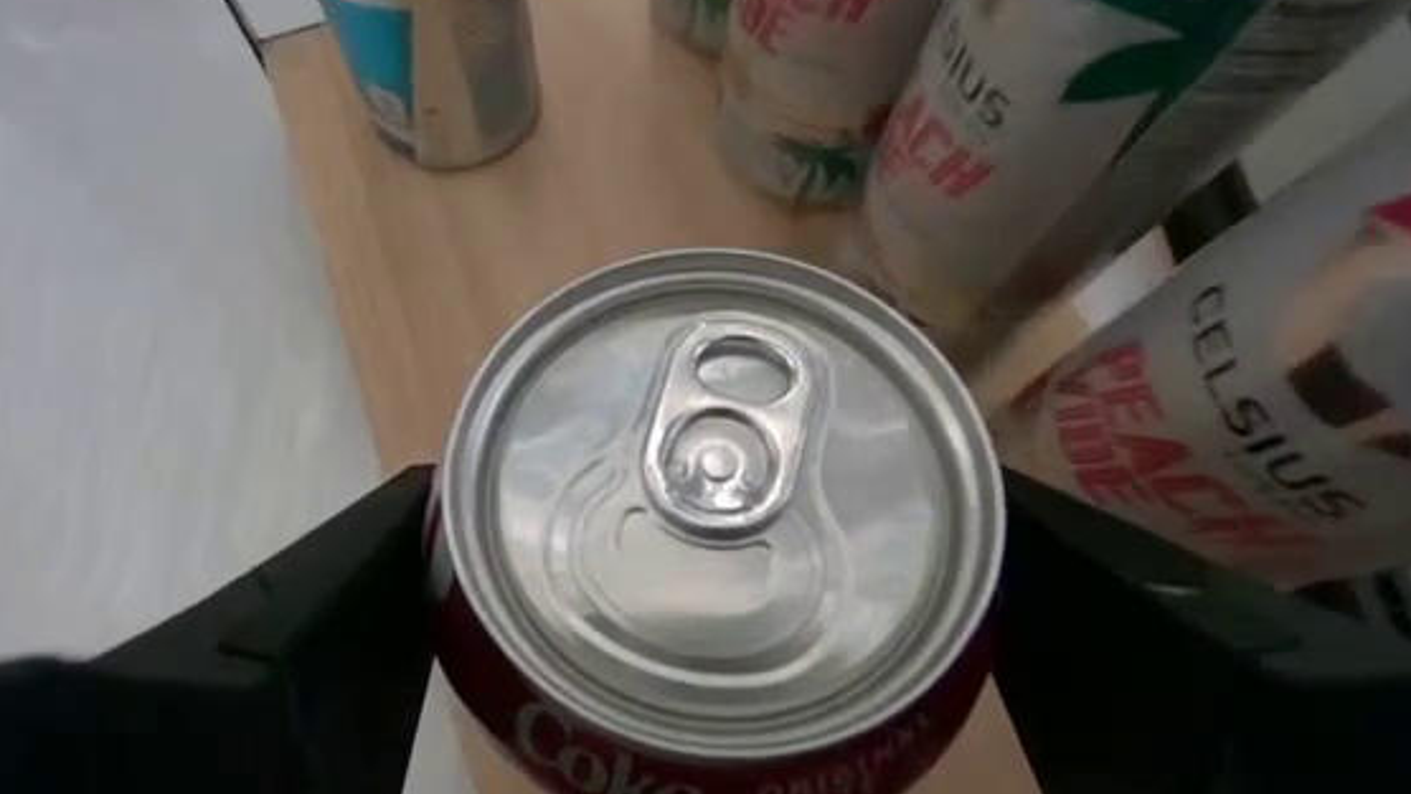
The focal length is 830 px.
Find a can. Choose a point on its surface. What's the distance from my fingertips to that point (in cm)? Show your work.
Where the fingertips would meet: at (698, 517), depth ≈ 10.9 cm
Can: at (716, 546), depth ≈ 7.9 cm
Ahead = object depth - fingertip depth = 7.9 - 10.9 = -3.0 cm
Right of the fingertips ≈ -0.1 cm
Down from the fingertips ≈ -0.2 cm
Total distance = √(ahead² + right² + down²) = √((-3.0)² + (-0.1)² + (-0.2)²) = 3.0 cm
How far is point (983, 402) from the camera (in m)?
0.218
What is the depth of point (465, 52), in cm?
20.4
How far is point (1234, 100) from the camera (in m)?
0.114
